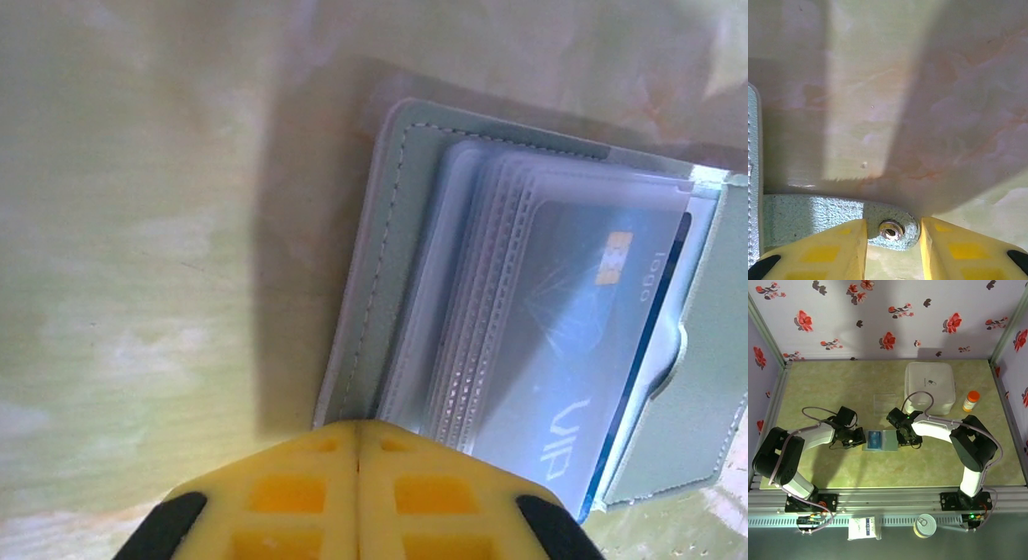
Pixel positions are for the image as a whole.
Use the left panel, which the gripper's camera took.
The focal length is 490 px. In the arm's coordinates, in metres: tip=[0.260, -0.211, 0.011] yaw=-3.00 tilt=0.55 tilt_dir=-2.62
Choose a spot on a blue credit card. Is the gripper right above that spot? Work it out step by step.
Blue credit card: pixel (600, 337)
Where the gripper would land: (358, 414)
Gap right in the picture ≈ 0.050 m
Gap up in the picture ≈ 0.011 m
Picture right, in the arm's axes = (cos(yaw), sin(yaw)) = (cos(-3.00), sin(-3.00)) = (-0.990, -0.141)
Picture up, in the arm's axes = (-sin(yaw), cos(yaw)) = (0.141, -0.990)
Move = gap right · picture right + gap up · picture up = 0.050 · (-0.990, -0.141) + 0.011 · (0.141, -0.990) = (-0.048, -0.018) m
Goal = tip + move = (0.260, -0.211) + (-0.048, -0.018) = (0.212, -0.229) m
Distance to move = √((-0.048)² + (-0.018)²) = 0.051 m
Lined up (within 0.02 m)? 0.051 ≥ 0.02, so no
